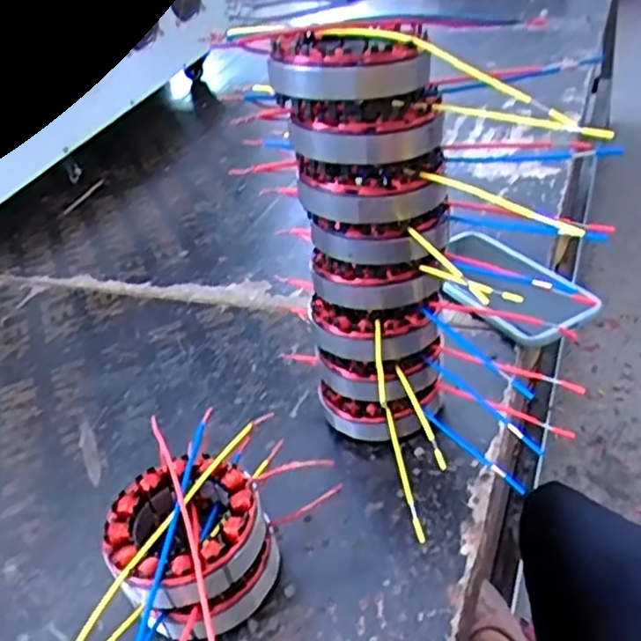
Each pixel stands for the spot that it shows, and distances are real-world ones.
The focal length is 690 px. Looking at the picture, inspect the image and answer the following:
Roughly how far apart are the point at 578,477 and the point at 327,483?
728mm

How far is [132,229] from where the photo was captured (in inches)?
32.54

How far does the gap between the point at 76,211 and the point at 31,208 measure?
0.231 feet

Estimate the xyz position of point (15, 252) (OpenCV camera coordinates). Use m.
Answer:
(-0.366, -0.082, 0.822)

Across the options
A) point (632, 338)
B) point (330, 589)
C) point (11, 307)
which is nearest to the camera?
point (330, 589)

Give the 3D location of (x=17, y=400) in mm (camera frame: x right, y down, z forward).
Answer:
(-261, 69, 591)

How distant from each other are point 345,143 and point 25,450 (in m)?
0.357

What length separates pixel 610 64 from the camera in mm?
2020

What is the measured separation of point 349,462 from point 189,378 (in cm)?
17.1

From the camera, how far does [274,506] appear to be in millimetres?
458

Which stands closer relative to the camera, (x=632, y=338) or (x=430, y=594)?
(x=430, y=594)

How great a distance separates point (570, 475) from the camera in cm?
106.9

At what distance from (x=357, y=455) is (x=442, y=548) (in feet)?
0.312

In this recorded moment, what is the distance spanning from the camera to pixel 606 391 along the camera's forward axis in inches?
46.44

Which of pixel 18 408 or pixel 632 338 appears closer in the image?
pixel 18 408

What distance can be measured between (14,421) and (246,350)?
198 millimetres

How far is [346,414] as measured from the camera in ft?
1.559

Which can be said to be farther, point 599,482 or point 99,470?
point 599,482

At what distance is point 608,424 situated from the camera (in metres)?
1.127

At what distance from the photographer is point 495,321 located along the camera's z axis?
55.1 cm

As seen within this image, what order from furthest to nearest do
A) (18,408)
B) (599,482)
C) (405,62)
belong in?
(599,482)
(18,408)
(405,62)

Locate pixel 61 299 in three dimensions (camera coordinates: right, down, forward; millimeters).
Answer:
(-268, -21, 710)

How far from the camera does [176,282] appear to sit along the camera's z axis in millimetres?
710
